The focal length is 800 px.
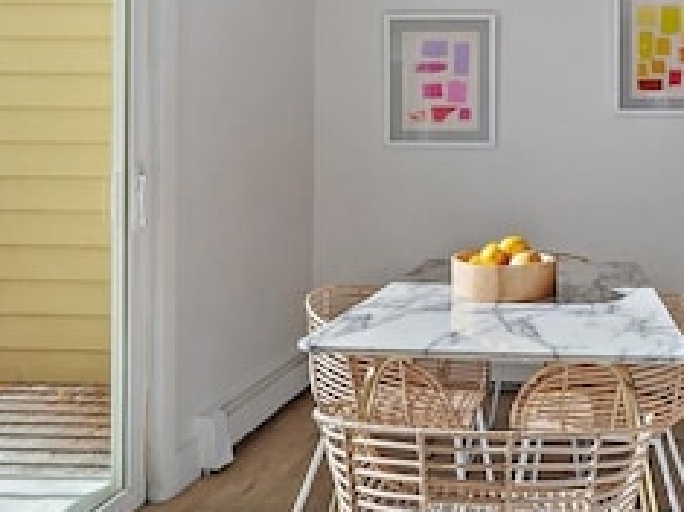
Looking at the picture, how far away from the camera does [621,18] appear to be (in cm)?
371

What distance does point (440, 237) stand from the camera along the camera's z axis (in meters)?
4.19

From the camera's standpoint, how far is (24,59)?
8.31ft

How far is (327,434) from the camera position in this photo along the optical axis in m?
1.47

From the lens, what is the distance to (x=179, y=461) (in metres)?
3.17

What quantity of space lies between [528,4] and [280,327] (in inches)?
77.6

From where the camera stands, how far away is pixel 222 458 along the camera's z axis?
11.0 ft

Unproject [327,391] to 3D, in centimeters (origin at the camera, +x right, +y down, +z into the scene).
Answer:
(-1, 34, 222)

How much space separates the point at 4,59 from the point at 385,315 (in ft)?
4.13

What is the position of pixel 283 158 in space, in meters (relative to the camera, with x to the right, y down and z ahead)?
(-0.23, -0.47, 3.98)

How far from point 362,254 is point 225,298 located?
104 cm

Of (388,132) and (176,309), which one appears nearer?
(176,309)

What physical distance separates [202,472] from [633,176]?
2288mm

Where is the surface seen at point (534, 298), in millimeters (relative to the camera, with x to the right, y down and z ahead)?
(538, 119, 2207)

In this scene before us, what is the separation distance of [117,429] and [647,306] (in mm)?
1813

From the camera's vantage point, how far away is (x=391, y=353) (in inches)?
67.4

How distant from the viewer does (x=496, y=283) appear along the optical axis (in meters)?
2.20

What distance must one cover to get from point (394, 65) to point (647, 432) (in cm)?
313

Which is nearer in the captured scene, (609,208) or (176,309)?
(176,309)

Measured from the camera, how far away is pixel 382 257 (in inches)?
170
